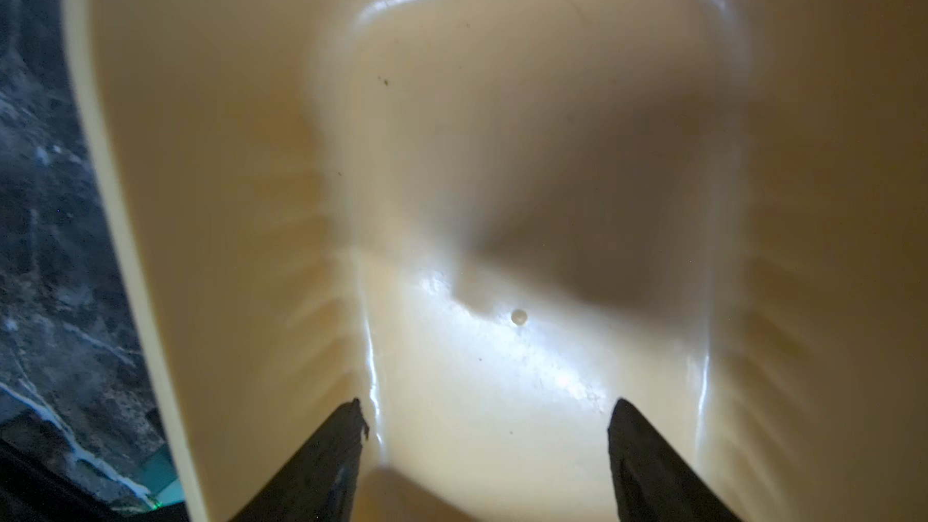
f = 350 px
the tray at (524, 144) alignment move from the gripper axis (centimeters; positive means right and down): (1.4, -5.5)
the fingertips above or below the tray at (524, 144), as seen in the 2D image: below
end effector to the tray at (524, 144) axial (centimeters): 5.4
